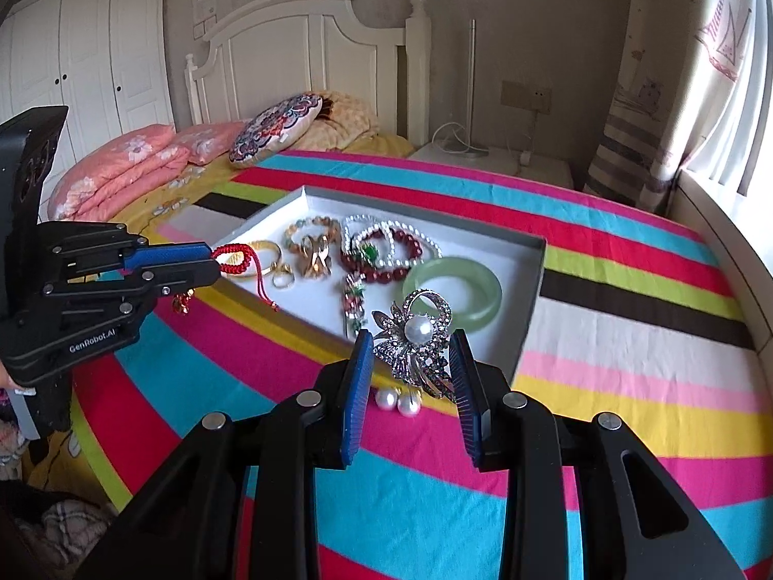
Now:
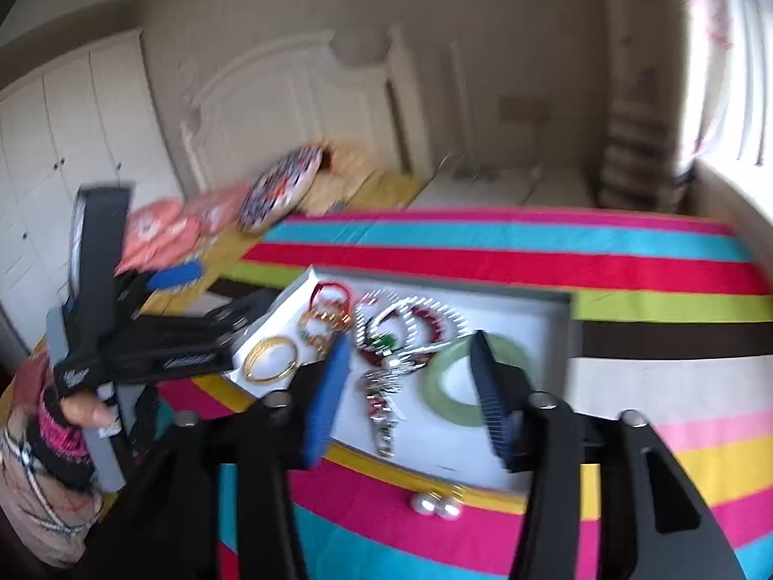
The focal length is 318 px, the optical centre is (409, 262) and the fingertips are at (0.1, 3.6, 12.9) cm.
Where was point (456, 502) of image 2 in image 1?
[415, 398]
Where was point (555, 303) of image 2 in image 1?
[527, 248]
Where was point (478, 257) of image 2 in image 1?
[461, 203]
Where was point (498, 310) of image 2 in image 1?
[475, 247]
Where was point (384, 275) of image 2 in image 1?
[371, 201]
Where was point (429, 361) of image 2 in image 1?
[406, 274]
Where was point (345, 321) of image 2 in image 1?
[331, 234]
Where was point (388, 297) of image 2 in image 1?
[373, 218]
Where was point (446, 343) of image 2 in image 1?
[424, 261]
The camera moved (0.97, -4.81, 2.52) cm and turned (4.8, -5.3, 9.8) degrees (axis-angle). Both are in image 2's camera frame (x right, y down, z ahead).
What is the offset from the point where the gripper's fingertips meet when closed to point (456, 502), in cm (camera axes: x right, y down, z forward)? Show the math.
Match in image 1: (415, 398)
Lens distortion: too large to triangulate
Estimated depth ≈ 14.8 cm
Right of the camera ≈ 2.8 cm
Down from the camera ≈ 14.3 cm
Offset = (right, down, depth) − fingertips = (2.8, 14.3, 14.8) − (0.1, 3.6, 12.9) = (2.7, 10.7, 1.9) cm
Would the fingertips close on that exact spot? no
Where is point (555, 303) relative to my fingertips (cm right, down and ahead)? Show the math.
Match in image 1: (527, 248)
Lens distortion: too large to triangulate
Estimated depth ≈ 25.2 cm
Right of the camera ≈ 12.6 cm
Down from the camera ≈ 3.5 cm
Offset = (right, down, depth) − fingertips = (12.6, 3.5, 25.2) − (0.1, 3.6, 12.9) = (12.5, -0.1, 12.3) cm
Would the fingertips close on that exact spot? no
